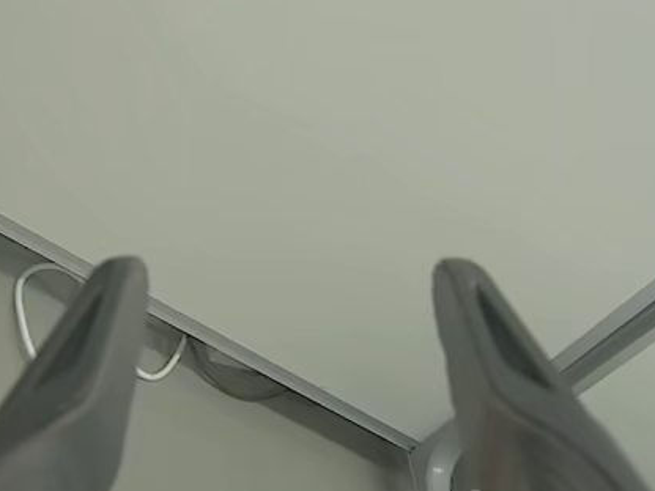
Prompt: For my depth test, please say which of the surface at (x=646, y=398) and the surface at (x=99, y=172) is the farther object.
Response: surface at (x=646, y=398)

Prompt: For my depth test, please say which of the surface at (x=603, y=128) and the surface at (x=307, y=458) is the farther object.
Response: surface at (x=307, y=458)

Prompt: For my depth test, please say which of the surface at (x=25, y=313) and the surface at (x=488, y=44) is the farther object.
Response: surface at (x=25, y=313)

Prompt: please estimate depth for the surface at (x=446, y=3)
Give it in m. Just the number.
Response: 0.667

